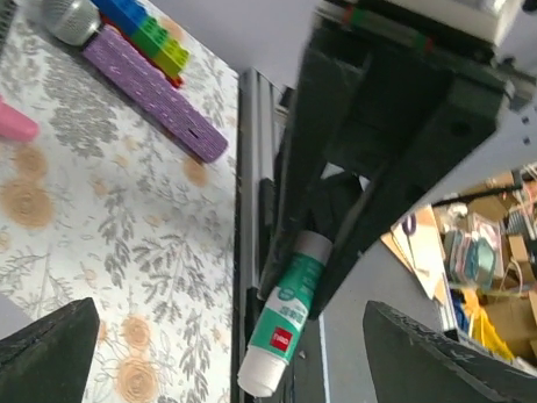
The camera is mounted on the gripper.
(1) I'd like to know the width of the green glue stick. No need to be exact.
Solution: 2 cm
(2) distance from camera to the green glue stick? No need to be exact.
Solution: 22 cm
(3) how long is the thing, the green glue stick
No need to be exact.
Solution: 8 cm
